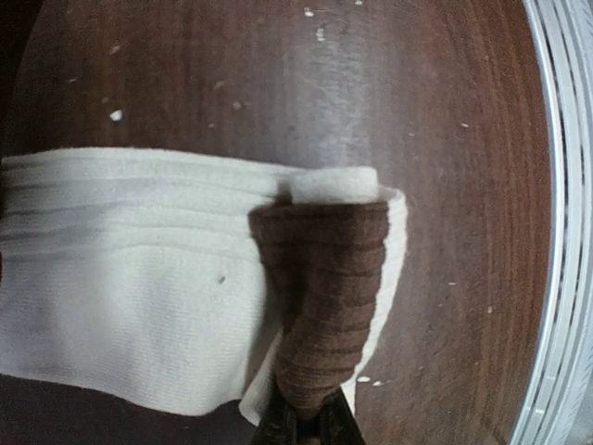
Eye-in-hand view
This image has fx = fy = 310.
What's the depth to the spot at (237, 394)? 93 millimeters
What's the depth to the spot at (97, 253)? 76 millimeters
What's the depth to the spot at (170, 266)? 83 millimeters
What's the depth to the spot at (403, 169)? 104 millimeters
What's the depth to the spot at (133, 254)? 80 millimeters
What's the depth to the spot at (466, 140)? 112 millimeters
